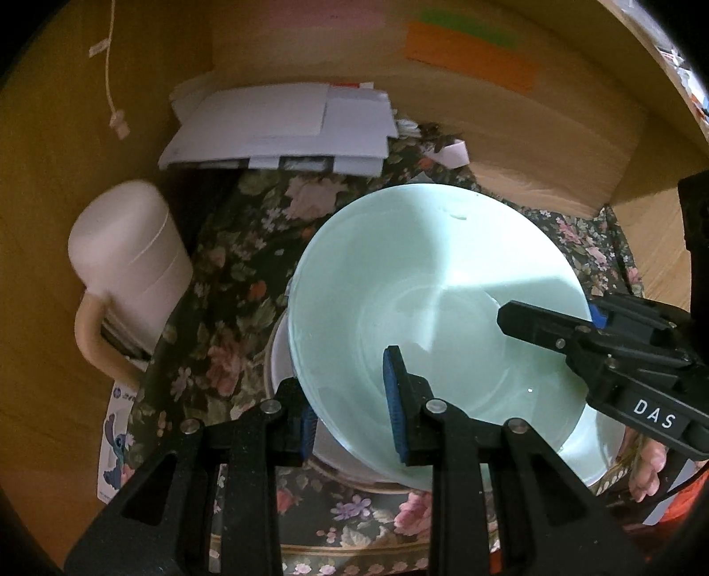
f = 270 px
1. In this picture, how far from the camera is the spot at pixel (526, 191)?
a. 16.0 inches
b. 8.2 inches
a. 16.0 inches
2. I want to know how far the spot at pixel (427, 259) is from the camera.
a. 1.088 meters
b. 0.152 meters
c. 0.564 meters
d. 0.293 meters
b. 0.152 meters
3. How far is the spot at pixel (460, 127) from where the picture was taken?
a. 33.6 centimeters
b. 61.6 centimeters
a. 33.6 centimeters
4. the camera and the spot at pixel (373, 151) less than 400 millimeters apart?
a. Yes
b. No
a. Yes
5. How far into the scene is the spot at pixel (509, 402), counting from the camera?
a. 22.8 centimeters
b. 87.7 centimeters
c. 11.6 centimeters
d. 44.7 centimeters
c. 11.6 centimeters
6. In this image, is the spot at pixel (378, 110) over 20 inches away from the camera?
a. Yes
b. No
b. No
